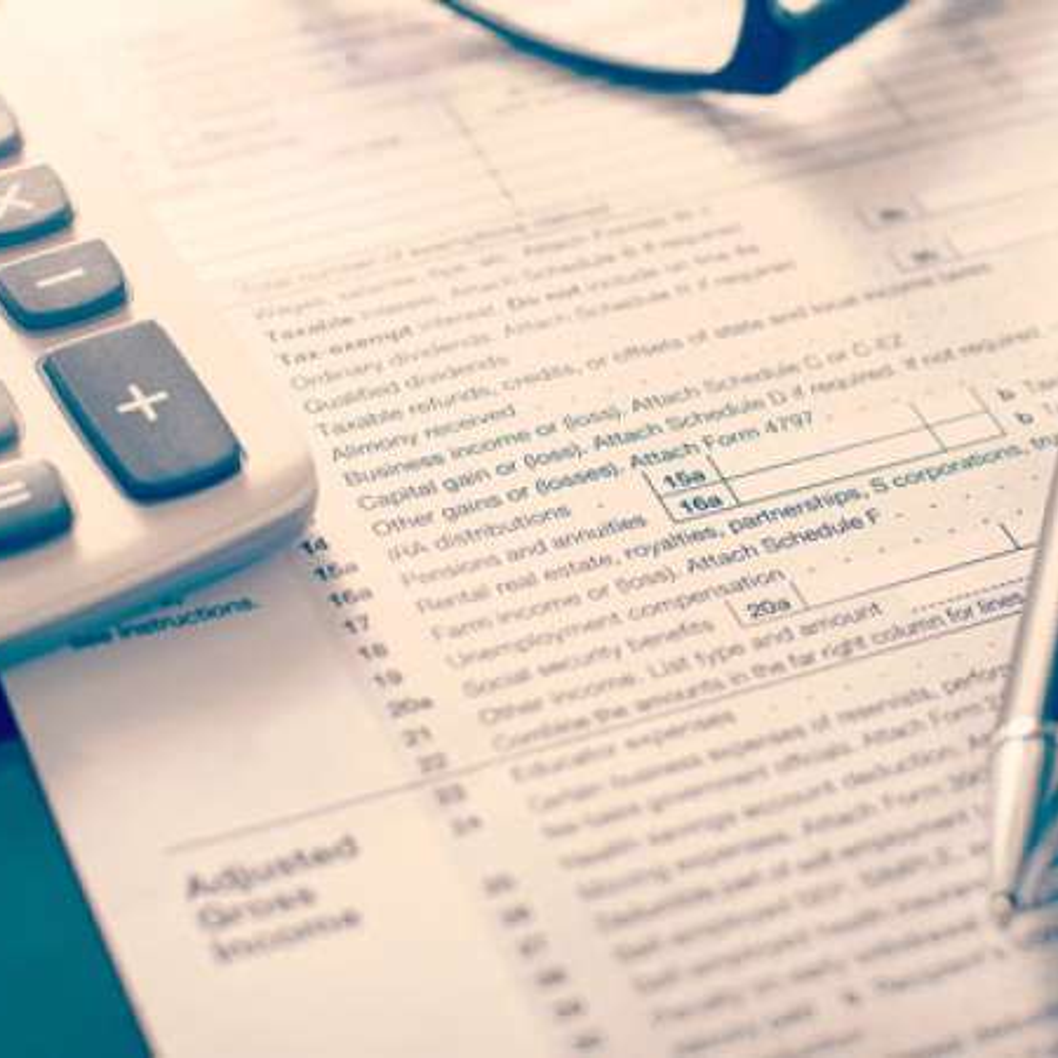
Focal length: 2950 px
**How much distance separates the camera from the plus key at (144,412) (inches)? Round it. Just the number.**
14

